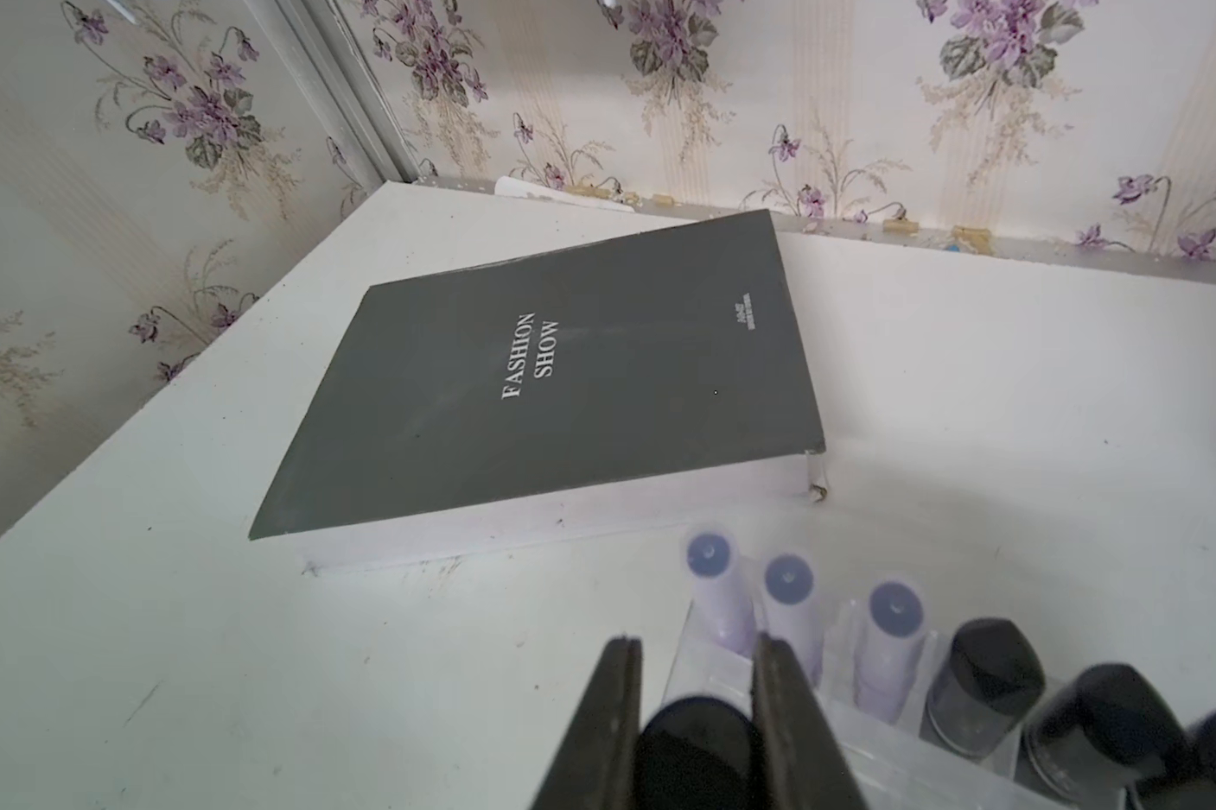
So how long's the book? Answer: 26.9 cm
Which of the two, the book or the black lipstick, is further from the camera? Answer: the book
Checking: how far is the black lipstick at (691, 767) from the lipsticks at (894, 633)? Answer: 8.3 cm
